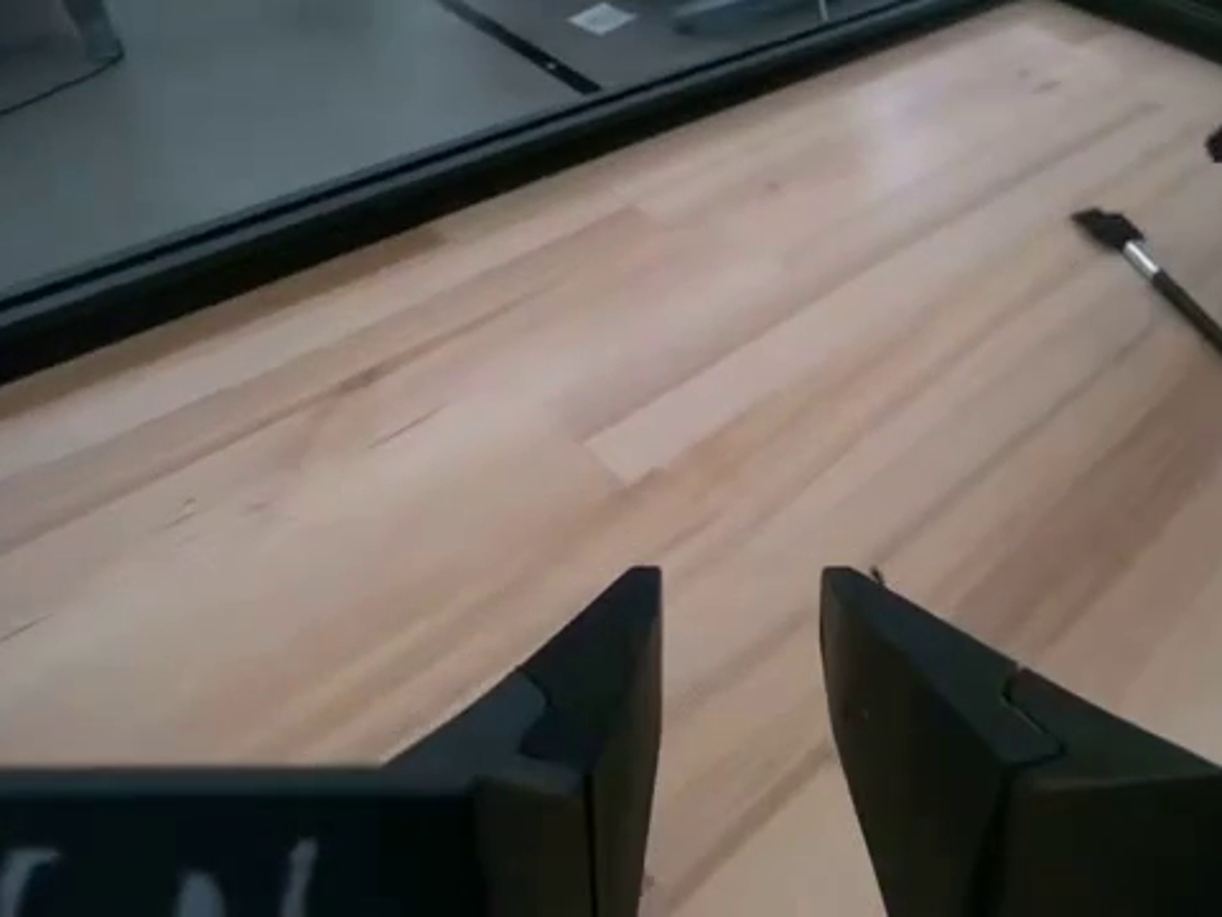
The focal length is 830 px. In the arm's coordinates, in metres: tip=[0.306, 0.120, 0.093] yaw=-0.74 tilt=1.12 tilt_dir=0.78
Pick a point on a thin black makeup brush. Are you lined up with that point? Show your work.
Thin black makeup brush: at (1108, 227)
Going straight down, the gripper lands at: (665, 875)
Offset right in the picture ≈ 0.199 m
Offset up in the picture ≈ 0.278 m
Picture right, in the arm's axes = (cos(yaw), sin(yaw)) = (cos(-0.74), sin(-0.74)) = (0.738, -0.674)
Picture up, in the arm's axes = (-sin(yaw), cos(yaw)) = (0.674, 0.738)
Move = offset right × picture right + offset up × picture up = 0.199 × (0.738, -0.674) + 0.278 × (0.674, 0.738) = (0.334, 0.071) m
Goal = tip + move = (0.306, 0.120) + (0.334, 0.071) = (0.640, 0.191) m
Distance to move = √(0.334² + 0.071²) = 0.341 m
Lined up (within 0.02 m)? 0.341 ≥ 0.02, so no
